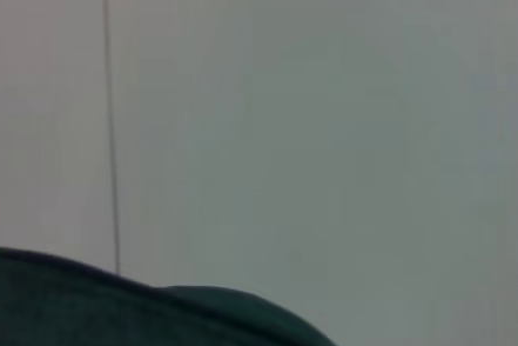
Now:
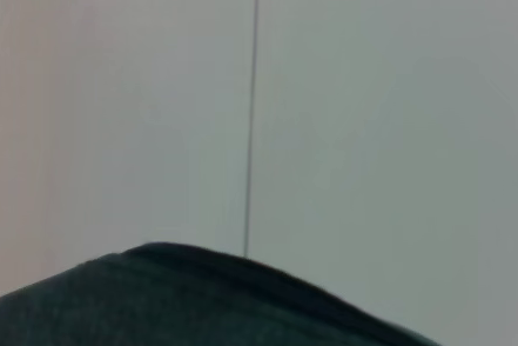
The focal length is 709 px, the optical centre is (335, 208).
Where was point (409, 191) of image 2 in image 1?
[265, 142]
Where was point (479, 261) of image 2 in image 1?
[331, 202]
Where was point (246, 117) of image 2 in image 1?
[105, 82]
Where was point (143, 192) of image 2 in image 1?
[8, 165]
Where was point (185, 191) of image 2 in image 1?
[50, 161]
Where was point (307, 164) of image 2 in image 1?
[168, 124]
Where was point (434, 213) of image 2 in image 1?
[288, 162]
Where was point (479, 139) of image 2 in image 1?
[323, 89]
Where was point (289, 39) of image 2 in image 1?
[141, 2]
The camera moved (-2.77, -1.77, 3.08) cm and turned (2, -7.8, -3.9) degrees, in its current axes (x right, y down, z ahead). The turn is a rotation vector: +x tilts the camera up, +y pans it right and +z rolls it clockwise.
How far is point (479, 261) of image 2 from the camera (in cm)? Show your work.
In image 1: (331, 202)
Lens distortion: small
Corrected for the turn = (331, 202) rotated by (-2, 7.8, 3.9) degrees = (428, 230)
Parallax in x = 428 - 479 = -51 px
Pixels from centre = 428 - 335 = 93 px
Depth = (focal length * move right - pixels from centre * move ahead) / parallax = (709 * (-2.77) - 93 * 3.08) / (-51) = (-1963.93 - 286.44) / (-51) = -2250.37 / (-51) = 44.1 cm
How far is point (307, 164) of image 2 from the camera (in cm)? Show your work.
In image 1: (168, 124)
Lens distortion: small
Corrected for the turn = (168, 124) rotated by (-2, 7.8, 3.9) degrees = (273, 143)
Parallax in x = 273 - 307 = -34 px
Pixels from centre = 273 - 335 = -62 px
Depth = (focal length * move right - pixels from centre * move ahead) / parallax = (709 * (-2.77) - (-62) * 3.08) / (-34) = (-1963.93 - (-190.96)) / (-34) = -1772.97 / (-34) = 52.1 cm
